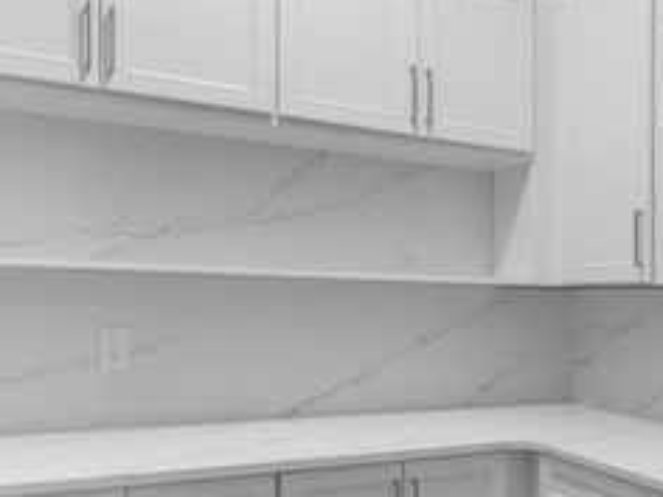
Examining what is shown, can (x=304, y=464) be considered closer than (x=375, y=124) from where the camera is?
Yes

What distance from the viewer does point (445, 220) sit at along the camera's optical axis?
2.85 meters

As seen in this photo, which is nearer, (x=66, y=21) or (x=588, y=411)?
(x=66, y=21)

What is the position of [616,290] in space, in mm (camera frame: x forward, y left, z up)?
(2737, -1006, -149)

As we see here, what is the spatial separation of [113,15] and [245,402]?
1.15 meters

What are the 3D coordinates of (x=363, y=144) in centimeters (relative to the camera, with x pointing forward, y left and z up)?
(255, -12, 32)

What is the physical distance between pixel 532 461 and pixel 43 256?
146cm

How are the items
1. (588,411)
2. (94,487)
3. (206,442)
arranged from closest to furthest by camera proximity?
(94,487) < (206,442) < (588,411)

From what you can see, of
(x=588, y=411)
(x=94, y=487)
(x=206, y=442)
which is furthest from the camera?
(x=588, y=411)

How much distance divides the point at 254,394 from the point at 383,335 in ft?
1.51

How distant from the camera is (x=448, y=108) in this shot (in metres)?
2.50

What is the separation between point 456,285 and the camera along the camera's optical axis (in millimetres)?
2747

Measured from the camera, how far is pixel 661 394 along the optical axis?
2.49 m

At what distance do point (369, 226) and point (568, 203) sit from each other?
67cm

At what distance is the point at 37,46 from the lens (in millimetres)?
2097

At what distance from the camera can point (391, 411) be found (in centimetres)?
274

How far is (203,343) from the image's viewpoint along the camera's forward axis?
2556mm

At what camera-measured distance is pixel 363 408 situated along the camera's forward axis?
8.90 ft

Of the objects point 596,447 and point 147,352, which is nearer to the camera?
point 596,447

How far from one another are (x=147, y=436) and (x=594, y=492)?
121 centimetres

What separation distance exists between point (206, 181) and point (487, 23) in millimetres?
997

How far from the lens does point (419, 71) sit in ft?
8.11

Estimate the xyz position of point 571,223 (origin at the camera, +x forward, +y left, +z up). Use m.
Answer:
(2.53, -0.77, 0.08)
